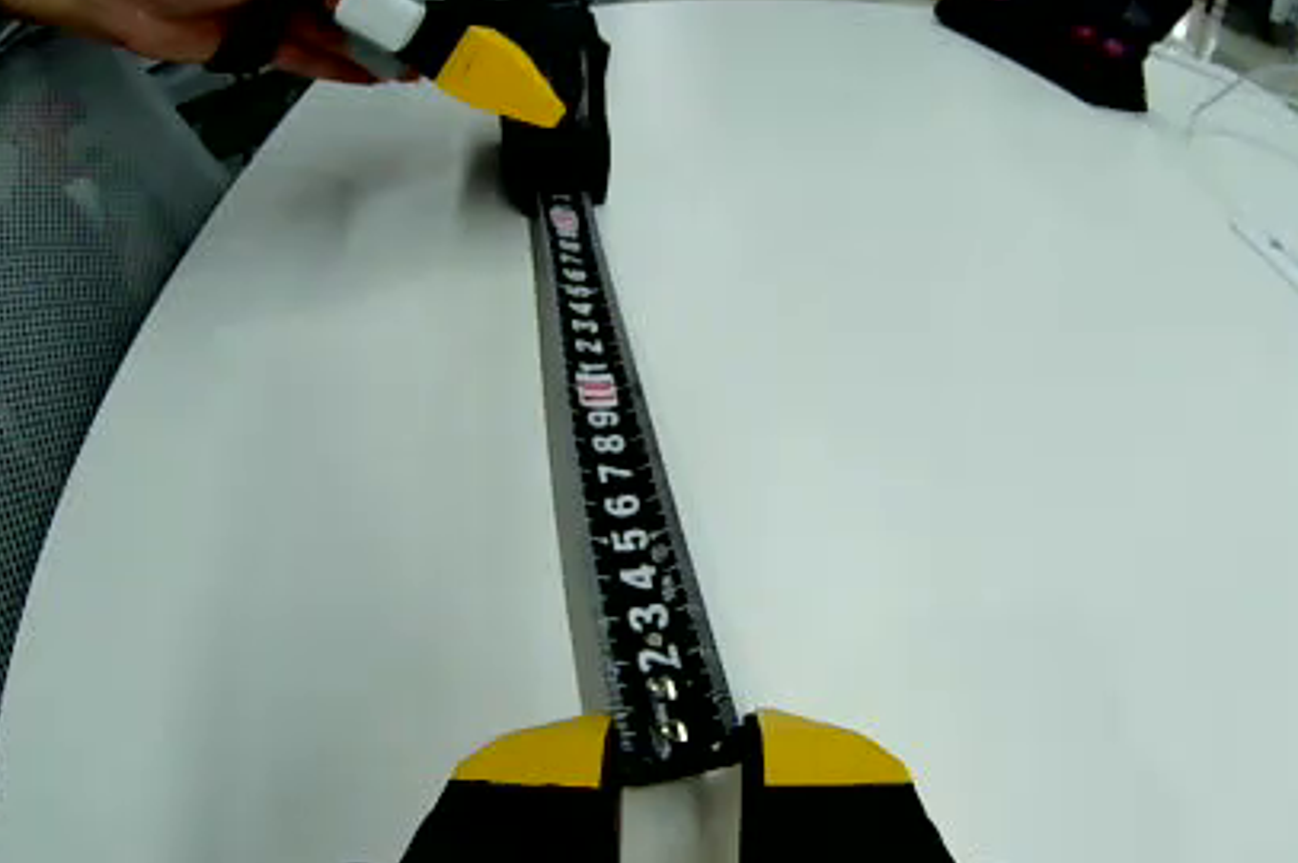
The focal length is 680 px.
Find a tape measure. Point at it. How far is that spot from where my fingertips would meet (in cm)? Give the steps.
Where the fingertips would meet: at (701, 687), depth ≈ 12.5 cm
Tape measure: at (628, 570), depth ≈ 14.4 cm
Ahead = object depth - fingertip depth = 14.4 - 12.5 = 1.9 cm
Right of the fingertips ≈ -1.6 cm
Down from the fingertips ≈ -2.0 cm
Total distance = sqrt(ahead^2 + right^2 + down^2) = sqrt(1.9^2 + (-1.6)^2 + (-2.0)^2) = 3.2 cm
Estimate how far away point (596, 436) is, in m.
0.173
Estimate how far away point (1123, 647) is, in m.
0.130
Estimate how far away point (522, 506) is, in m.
0.170
